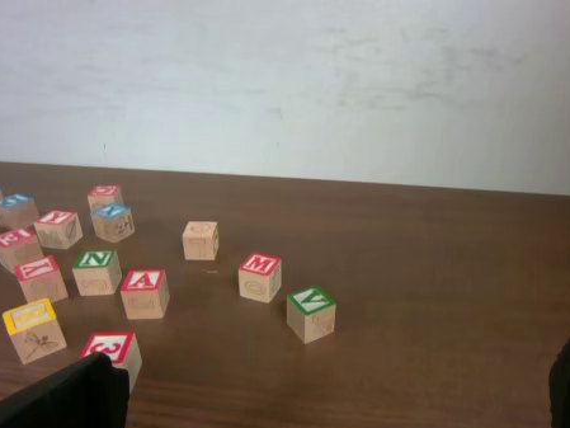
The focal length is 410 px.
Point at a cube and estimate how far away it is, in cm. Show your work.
Location: (32, 324)
Opposite edges: (24, 305), (44, 356)
Size in pixels = sqrt((44 - 24)^2 + (356 - 305)^2) = 55 px
True size: about 4.2 cm
Distance from the camera = focal length * true size / size in pixels = 410 * 4.2 / 55 = 31.3 cm
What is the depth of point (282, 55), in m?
0.55
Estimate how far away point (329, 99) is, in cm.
58.1
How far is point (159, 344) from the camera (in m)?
0.33
